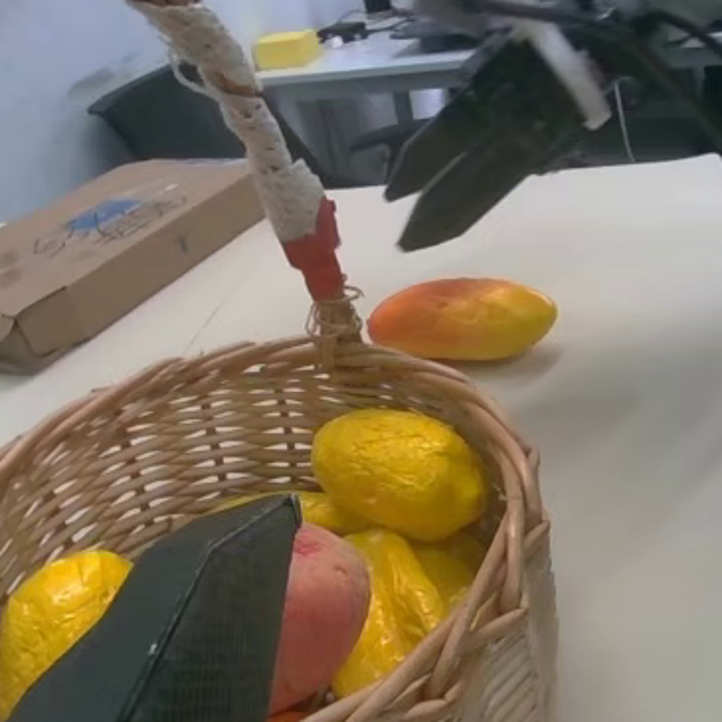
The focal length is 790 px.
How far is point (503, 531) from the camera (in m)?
0.209
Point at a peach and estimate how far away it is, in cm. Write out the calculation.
Position in the image: (451, 319)
Endpoints: (462, 277), (462, 359)
Span in pixels = 359 - 277 = 82 px
Real span ≈ 4.9 cm
Depth = focal length × real span / span in pixels = 790 × 4.9 / 82 = 47.2 cm
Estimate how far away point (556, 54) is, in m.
0.301
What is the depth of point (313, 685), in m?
0.222
